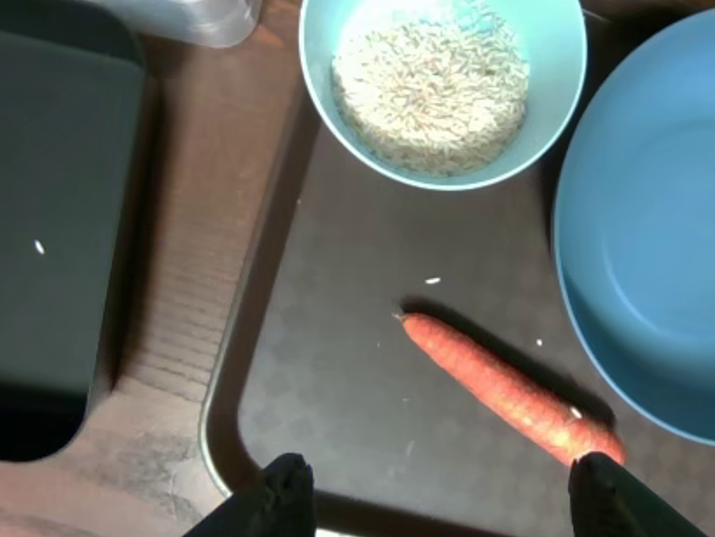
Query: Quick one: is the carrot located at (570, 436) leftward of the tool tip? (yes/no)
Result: No
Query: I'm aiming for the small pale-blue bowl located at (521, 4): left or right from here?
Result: right
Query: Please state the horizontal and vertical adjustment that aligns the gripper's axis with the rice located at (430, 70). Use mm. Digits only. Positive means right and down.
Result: (-3, -44)
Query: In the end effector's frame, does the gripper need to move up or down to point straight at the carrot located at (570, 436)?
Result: down
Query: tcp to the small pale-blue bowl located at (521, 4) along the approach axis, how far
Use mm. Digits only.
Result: 218
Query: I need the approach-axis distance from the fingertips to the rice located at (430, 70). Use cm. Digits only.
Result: 20.9
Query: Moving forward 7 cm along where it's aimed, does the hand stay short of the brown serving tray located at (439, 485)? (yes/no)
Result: Yes
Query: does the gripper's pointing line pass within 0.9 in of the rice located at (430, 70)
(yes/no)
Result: No
